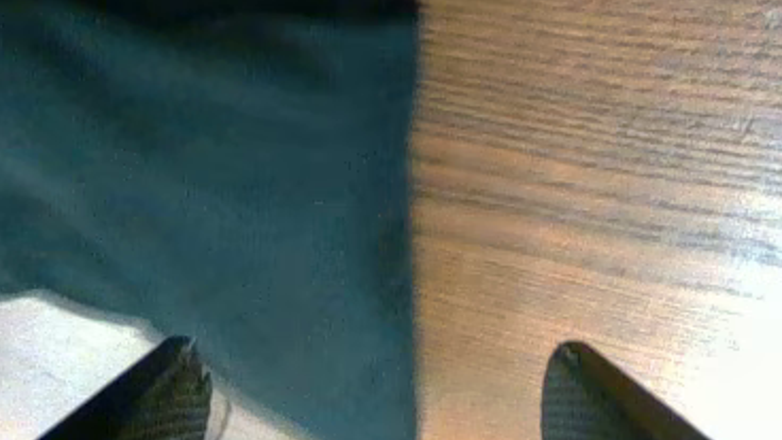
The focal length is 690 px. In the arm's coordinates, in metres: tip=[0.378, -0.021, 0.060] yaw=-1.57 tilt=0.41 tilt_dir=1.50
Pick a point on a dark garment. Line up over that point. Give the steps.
Dark garment: at (126, 124)
Where the gripper would land: (498, 163)
Error right in the picture ≈ -0.092 m
Error up in the picture ≈ 0.000 m
Picture right, in the arm's axes = (cos(yaw), sin(yaw)) = (cos(-1.57), sin(-1.57)) = (0.001, -1.000)
Picture up, in the arm's axes = (-sin(yaw), cos(yaw)) = (1.000, 0.001)
Move = error right × picture right + error up × picture up = -0.092 × (0.001, -1.000) + 0.000 × (1.000, 0.001) = (0.000, 0.092) m
Target = tip + move = (0.378, -0.021) + (0.000, 0.092) = (0.378, 0.071) m
Distance to move = √(0.000² + 0.092²) = 0.092 m
Lined up before the move (within 0.02 m)? 0.092 ≥ 0.02, so no
